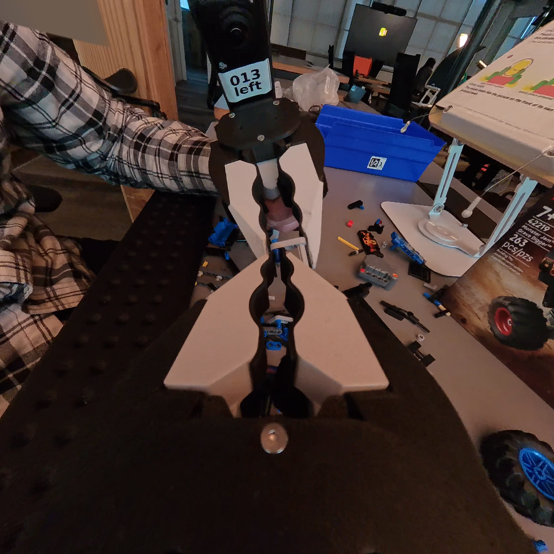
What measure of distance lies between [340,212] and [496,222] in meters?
0.390

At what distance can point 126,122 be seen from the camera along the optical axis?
323 mm

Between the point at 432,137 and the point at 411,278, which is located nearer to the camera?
the point at 411,278

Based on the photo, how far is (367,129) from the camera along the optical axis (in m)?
0.535

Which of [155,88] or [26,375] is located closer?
[26,375]

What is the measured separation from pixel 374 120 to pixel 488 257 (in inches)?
25.09

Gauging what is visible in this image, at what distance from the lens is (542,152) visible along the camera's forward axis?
252 mm

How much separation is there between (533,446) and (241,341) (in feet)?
0.865

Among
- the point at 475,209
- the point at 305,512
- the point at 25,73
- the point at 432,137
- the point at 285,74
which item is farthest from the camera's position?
the point at 285,74

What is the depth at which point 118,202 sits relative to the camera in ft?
5.165

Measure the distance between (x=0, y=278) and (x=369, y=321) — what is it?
0.872 feet

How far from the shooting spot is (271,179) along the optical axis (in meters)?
0.208

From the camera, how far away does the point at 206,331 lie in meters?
0.079

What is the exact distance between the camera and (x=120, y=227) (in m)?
1.398

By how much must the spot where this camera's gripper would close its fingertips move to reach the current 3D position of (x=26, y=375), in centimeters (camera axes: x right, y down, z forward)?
(-23.0, 10.5, 6.0)

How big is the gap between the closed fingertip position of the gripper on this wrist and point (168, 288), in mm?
142

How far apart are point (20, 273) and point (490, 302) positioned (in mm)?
459

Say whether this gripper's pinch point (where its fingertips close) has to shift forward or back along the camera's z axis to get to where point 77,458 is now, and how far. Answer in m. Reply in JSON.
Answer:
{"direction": "back", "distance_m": 0.104}

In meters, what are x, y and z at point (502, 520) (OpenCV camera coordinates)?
(0.041, 0.044, 0.042)

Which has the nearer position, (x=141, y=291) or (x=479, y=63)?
(x=141, y=291)

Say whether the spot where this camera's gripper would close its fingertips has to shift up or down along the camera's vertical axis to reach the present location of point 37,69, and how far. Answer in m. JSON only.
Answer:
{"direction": "up", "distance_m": 0.201}

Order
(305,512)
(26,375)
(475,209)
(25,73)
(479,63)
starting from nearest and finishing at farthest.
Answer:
(305,512) → (26,375) → (25,73) → (475,209) → (479,63)

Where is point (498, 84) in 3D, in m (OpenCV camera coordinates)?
(0.336, -0.291, 0.353)

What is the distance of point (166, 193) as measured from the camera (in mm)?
361

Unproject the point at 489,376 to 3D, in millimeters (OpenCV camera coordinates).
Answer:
(227, 107, 248)

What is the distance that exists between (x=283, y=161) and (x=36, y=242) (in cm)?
30.2

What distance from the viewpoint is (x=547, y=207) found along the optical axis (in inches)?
8.11
